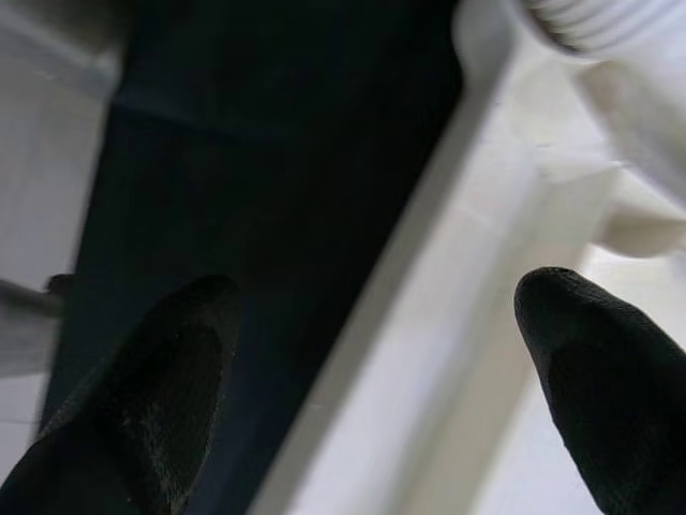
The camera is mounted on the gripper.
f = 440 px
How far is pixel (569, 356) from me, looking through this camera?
7.9 centimeters.
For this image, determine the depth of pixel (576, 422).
7.7 centimeters.
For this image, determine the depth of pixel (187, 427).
7.1 centimeters.
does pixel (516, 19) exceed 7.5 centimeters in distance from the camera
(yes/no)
Yes.
